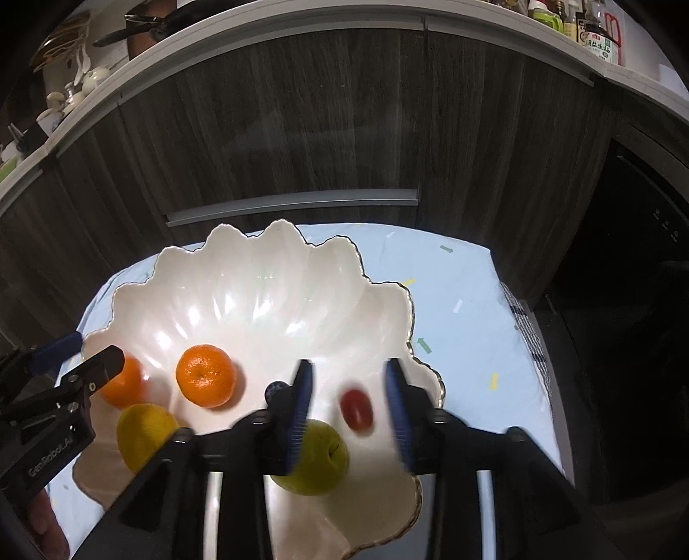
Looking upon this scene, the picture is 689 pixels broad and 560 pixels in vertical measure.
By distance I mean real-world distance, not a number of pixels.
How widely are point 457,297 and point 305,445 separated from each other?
17.7 centimetres

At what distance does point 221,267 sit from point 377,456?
19.7 cm

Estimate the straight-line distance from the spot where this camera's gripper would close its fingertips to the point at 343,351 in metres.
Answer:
0.059

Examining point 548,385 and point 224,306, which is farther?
point 224,306

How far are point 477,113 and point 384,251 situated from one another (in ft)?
1.043

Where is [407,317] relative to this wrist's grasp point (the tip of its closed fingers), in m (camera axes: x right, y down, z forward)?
(0.033, -0.025, 0.021)

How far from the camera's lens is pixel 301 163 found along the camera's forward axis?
0.430 metres

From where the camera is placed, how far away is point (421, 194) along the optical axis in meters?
0.467

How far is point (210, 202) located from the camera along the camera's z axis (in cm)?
48.8

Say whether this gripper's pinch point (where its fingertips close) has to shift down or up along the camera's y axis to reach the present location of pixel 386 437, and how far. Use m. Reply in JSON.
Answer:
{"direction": "down", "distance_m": 0.042}

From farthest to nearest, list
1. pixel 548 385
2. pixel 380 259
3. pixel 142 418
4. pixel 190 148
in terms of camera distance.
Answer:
pixel 190 148 → pixel 380 259 → pixel 548 385 → pixel 142 418

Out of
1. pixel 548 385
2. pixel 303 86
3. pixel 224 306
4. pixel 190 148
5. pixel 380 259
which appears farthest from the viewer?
pixel 190 148

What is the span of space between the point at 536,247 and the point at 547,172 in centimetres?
20.5

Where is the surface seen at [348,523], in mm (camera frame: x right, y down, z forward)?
(0, 121, 105)

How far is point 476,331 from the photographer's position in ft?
0.659

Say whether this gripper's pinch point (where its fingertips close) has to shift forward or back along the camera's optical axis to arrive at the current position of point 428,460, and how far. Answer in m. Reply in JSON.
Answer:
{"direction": "back", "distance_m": 0.072}

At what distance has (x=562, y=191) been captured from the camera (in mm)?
399

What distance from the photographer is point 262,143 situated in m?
0.395

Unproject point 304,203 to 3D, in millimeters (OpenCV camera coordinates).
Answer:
(-85, -181, 485)

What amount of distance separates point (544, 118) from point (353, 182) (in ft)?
1.295

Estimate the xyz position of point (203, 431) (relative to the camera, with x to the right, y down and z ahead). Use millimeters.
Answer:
(-111, 103, 163)

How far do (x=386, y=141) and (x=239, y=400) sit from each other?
0.428 metres

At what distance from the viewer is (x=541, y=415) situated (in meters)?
0.145

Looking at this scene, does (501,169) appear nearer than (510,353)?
No

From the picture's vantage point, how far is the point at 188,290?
216 mm

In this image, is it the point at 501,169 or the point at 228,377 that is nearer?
the point at 228,377

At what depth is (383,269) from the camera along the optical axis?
0.852 ft
